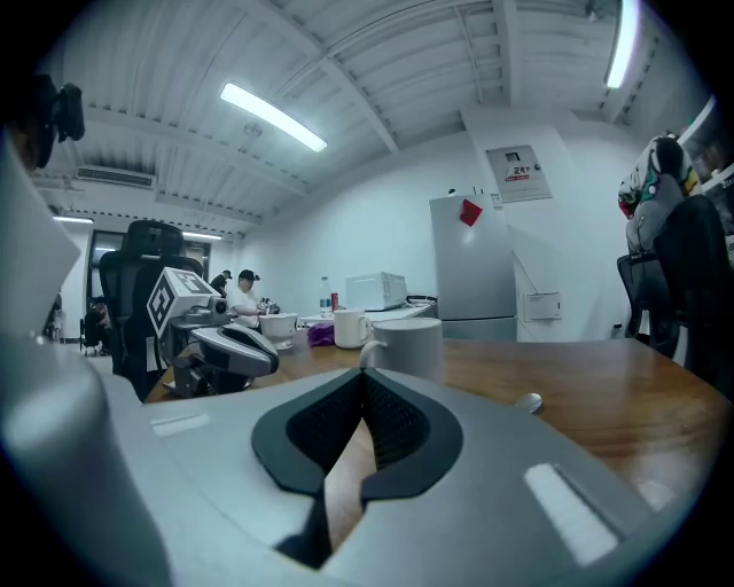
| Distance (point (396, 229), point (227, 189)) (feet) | 10.4 |
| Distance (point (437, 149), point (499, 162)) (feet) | 2.4 |
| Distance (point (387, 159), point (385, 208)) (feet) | 2.3 |
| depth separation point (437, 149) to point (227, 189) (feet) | 3.0 |
